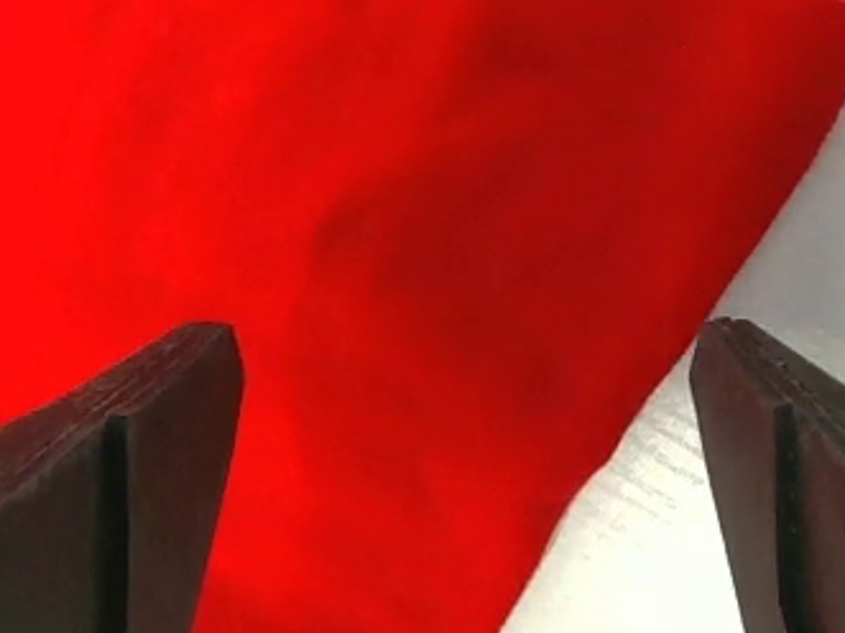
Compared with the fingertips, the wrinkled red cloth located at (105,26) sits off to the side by 63 millimeters left.
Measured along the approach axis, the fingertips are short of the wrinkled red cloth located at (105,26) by 55 millimeters.
